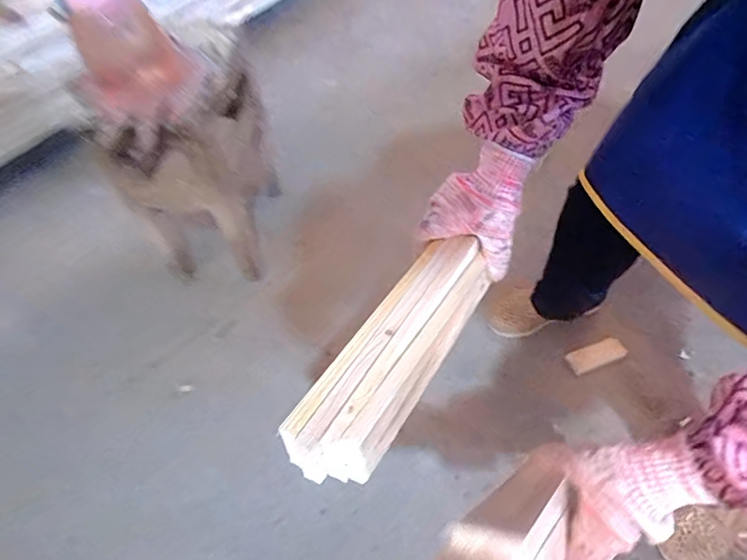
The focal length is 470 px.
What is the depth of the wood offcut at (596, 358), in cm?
85.9
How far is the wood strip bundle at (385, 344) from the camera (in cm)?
39.3
